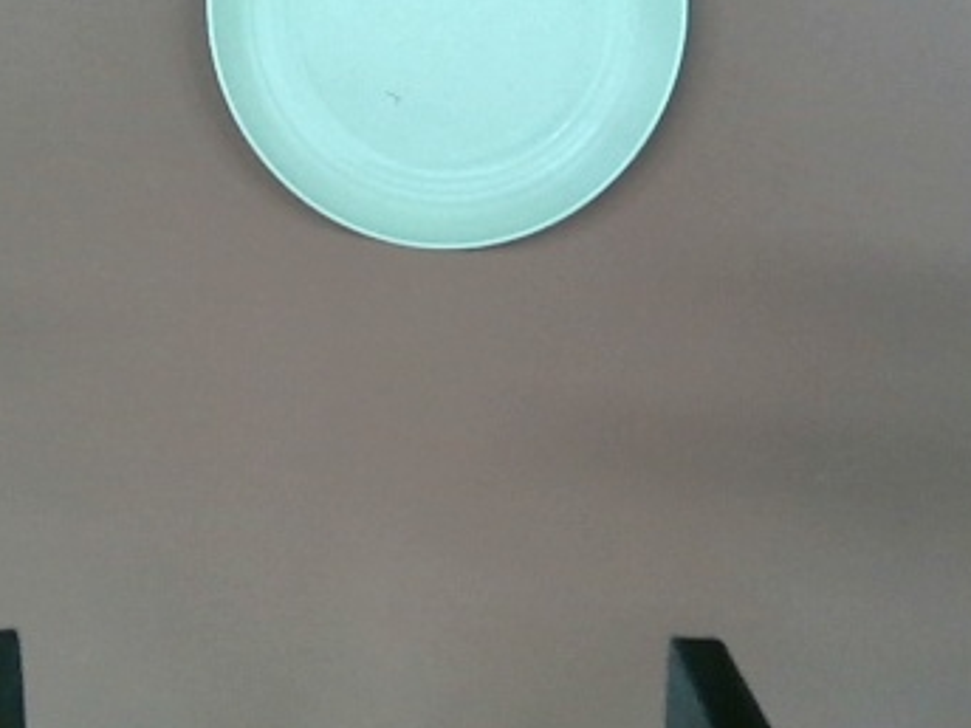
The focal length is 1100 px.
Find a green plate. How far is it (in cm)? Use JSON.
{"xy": [450, 7], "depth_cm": 53.2}
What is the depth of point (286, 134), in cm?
54.8
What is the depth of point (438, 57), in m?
0.54
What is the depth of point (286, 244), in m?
0.57
